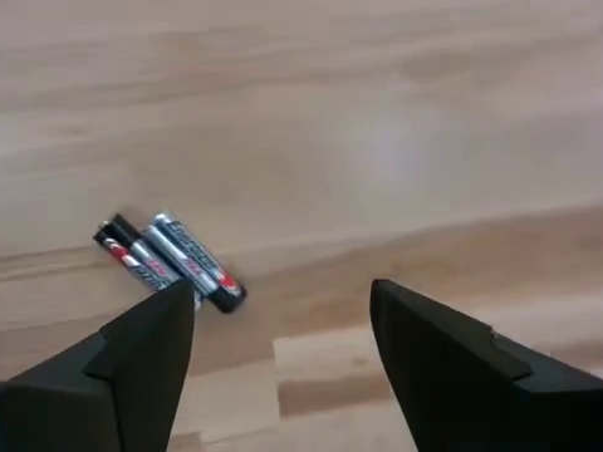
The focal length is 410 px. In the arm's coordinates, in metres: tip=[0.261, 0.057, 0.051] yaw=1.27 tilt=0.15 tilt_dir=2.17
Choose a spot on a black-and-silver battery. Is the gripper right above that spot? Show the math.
Black-and-silver battery: pixel (230, 295)
Spot straight below the gripper: (261, 238)
Gap right in the image ≈ -0.015 m
Gap up in the image ≈ -0.020 m
Image right, in the arm's axes = (cos(yaw), sin(yaw)) = (cos(1.27), sin(1.27)) = (0.296, 0.955)
Image up, in the arm's axes = (-sin(yaw), cos(yaw)) = (-0.955, 0.296)
Move = gap right * image right + gap up * image up = -0.015 * (0.296, 0.955) + (-0.020) * (-0.955, 0.296) = (0.015, -0.020) m
New position = tip + move = (0.261, 0.057) + (0.015, -0.020) = (0.276, 0.037) m
Distance to move = sqrt(0.015^2 + (-0.020)^2) = 0.025 m
Lined up (within 0.02 m)? 0.025 >= 0.02, so no
